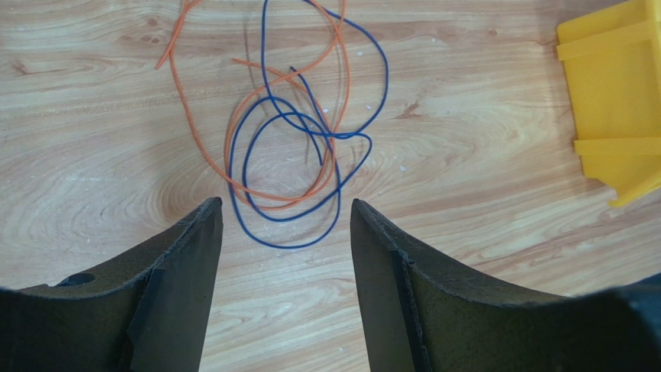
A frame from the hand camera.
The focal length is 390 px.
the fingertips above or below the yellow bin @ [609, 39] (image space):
below
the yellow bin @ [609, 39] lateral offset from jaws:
25.8 cm right
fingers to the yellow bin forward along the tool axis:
19.3 cm
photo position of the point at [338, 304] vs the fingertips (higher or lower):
lower
